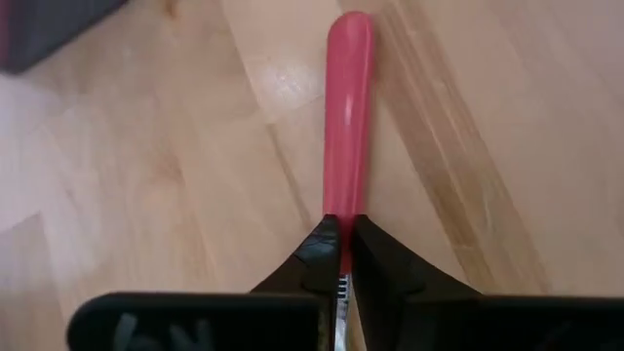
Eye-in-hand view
Please report the distance between the lens and the point at (288, 118). Report lengths in centimetres. -> Around 12.6 centimetres.
For this photo, is the point at (496, 27) or the point at (148, 188) closer to the camera? -> The point at (496, 27).
Need depth of the point at (166, 251) from the camera. Report lengths in centimetres. -> Around 14.0 centimetres.
Where along the depth axis is the point at (318, 135), counting from the camera (centimetres)? -> Around 12.1 centimetres.
Guess how far the point at (485, 126) is from the lens. Report lengths in centimetres. -> Around 10.3 centimetres.
what depth is the point at (600, 121) at
Report lengths in centimetres. -> Around 9.3 centimetres.
